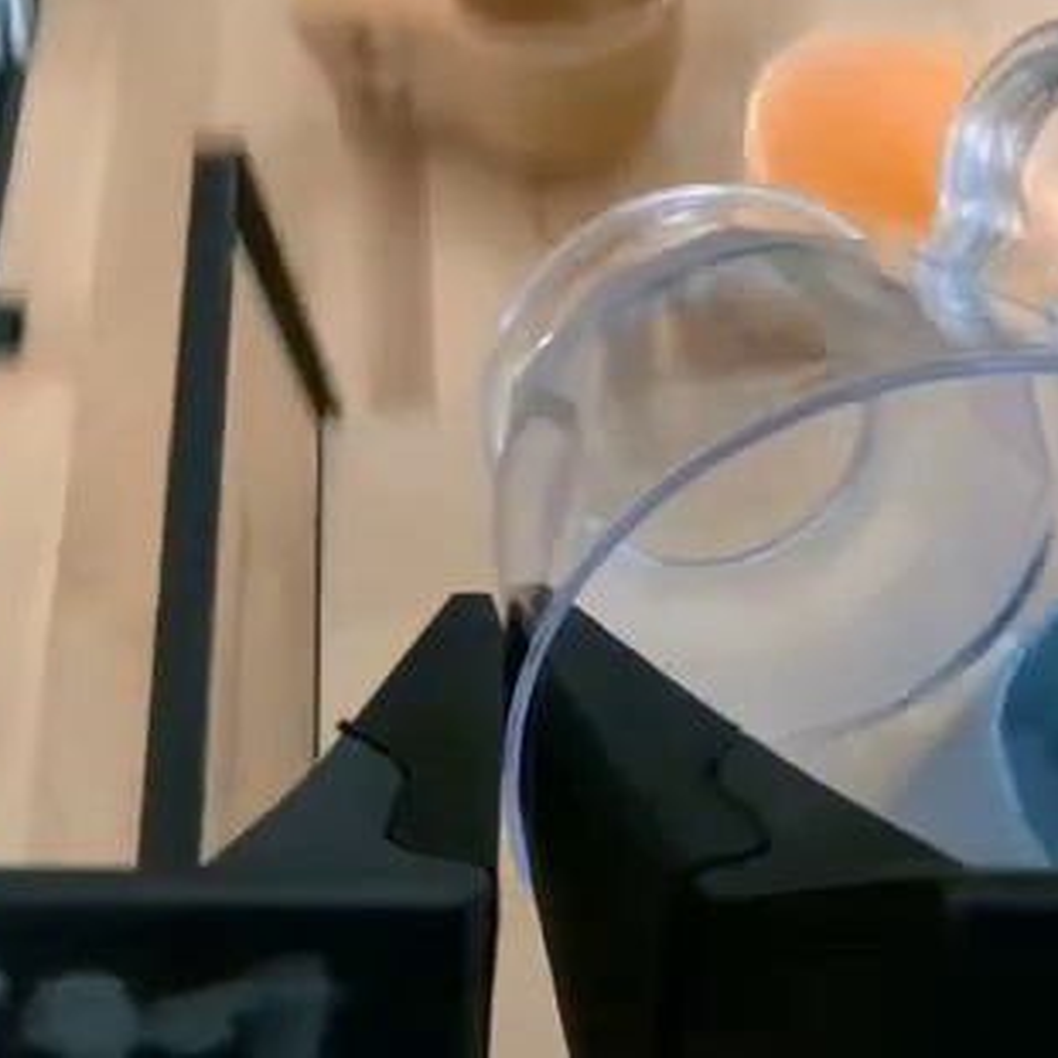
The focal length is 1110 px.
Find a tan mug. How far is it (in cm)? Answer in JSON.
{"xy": [499, 46], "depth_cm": 39.6}
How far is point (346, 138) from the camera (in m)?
0.472
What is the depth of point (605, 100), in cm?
41.0
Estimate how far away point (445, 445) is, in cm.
35.6
